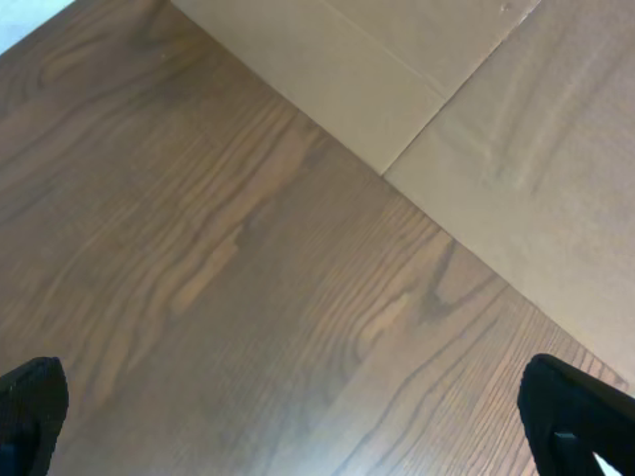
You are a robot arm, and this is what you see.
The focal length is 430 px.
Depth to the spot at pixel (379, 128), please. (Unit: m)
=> 0.452 m
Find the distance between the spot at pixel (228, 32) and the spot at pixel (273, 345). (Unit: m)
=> 0.364 m
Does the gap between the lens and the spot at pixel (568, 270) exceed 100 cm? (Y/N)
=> N
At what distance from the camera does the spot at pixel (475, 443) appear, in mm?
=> 469 mm
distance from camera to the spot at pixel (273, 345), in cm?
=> 45.2 cm
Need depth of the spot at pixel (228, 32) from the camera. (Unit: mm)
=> 497 mm
